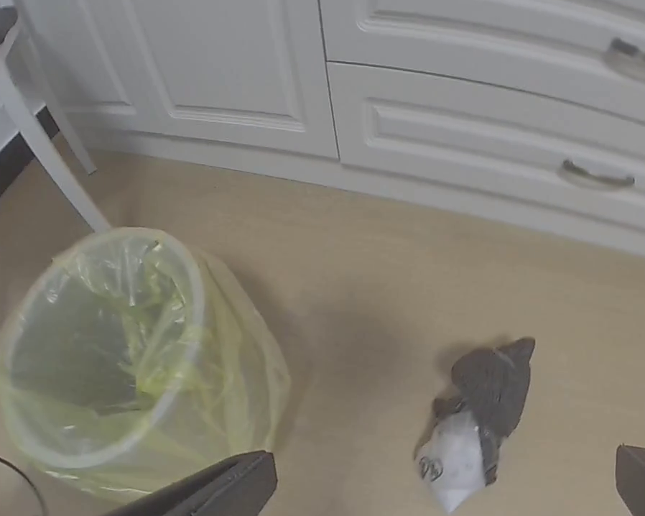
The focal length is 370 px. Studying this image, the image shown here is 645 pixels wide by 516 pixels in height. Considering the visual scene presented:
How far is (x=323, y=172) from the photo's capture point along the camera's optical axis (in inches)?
27.00

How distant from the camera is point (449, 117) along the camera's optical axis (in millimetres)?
471

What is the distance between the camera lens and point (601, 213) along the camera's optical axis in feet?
1.525

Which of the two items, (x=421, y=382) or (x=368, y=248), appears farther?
(x=368, y=248)

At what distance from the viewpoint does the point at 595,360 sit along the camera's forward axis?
42.5 centimetres

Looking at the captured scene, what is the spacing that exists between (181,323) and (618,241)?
653 mm

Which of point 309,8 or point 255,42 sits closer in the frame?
point 309,8

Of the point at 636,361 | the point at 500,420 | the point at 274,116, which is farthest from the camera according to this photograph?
the point at 274,116

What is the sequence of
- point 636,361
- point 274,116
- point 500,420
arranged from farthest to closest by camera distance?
1. point 274,116
2. point 636,361
3. point 500,420

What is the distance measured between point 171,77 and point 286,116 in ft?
0.754

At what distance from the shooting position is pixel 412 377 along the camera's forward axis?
18.78 inches

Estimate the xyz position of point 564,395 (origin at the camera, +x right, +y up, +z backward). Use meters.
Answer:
(0.317, -0.190, -0.410)

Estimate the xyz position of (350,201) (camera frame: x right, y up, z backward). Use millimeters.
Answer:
(49, 103, -685)

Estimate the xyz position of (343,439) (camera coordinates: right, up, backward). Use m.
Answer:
(0.018, -0.229, -0.451)

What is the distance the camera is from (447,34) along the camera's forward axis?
0.377m

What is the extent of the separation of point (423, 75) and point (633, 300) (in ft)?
1.580

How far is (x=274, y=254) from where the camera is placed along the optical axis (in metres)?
0.646

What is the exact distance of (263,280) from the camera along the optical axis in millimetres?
618

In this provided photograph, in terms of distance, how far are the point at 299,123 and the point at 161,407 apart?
47.3cm

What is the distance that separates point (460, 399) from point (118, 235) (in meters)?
0.414

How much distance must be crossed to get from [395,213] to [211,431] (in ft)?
1.534

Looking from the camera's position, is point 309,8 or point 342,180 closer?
point 309,8

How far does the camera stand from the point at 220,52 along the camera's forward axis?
0.543 m
